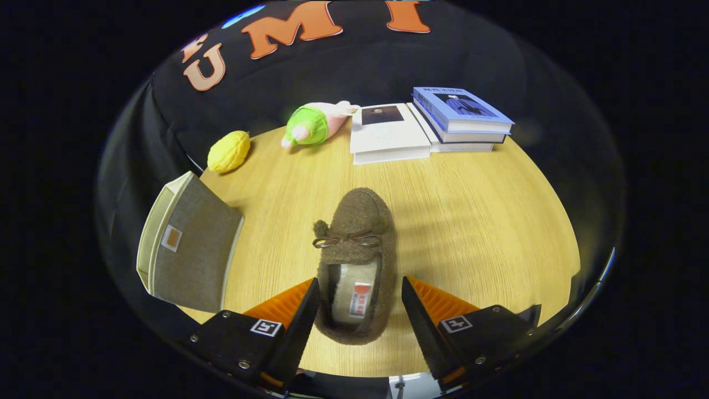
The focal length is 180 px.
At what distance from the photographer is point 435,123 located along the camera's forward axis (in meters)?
0.335

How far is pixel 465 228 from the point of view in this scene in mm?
251

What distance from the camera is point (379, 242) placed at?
7.50 inches

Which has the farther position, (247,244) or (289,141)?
(289,141)

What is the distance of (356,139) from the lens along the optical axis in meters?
0.379

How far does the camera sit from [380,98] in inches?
22.12

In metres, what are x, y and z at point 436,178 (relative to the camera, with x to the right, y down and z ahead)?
(0.144, -0.061, 0.317)

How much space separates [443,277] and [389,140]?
0.311m

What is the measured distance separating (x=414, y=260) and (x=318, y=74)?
2.329ft

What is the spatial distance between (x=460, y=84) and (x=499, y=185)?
0.520 meters

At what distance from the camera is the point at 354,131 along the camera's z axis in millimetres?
404

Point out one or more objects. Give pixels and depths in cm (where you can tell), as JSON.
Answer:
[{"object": "storage box", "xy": [191, 252]}, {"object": "shoe", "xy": [357, 260], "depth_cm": 17.5}]

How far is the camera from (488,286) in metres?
0.187

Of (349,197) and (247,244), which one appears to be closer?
(349,197)

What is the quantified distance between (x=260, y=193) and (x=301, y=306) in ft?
1.259

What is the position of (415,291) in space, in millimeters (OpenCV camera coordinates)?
(41, 71, 115)

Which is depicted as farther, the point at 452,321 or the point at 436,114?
the point at 436,114

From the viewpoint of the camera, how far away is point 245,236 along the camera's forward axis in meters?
0.327
